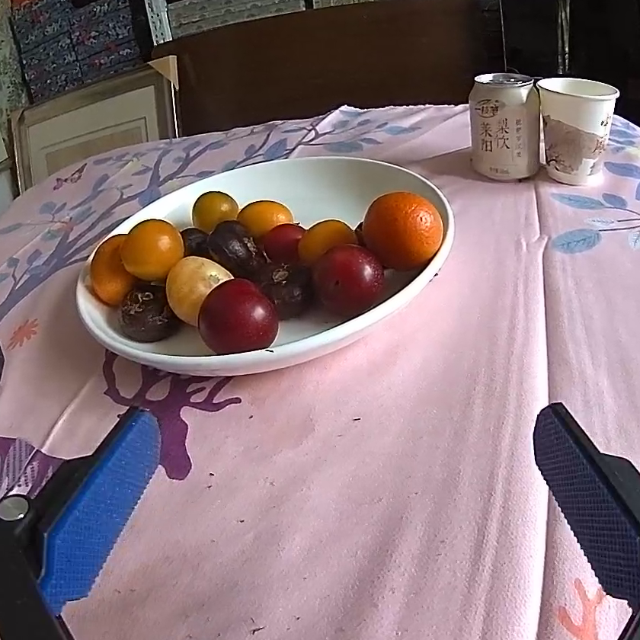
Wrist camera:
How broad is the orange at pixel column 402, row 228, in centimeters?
about 4 cm

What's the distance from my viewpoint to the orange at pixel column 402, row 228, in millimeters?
about 251 mm

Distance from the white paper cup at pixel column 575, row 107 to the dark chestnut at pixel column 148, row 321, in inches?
about 14 in

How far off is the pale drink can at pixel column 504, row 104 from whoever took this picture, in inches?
about 14 in

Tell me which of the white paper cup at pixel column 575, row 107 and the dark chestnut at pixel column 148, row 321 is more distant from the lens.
the white paper cup

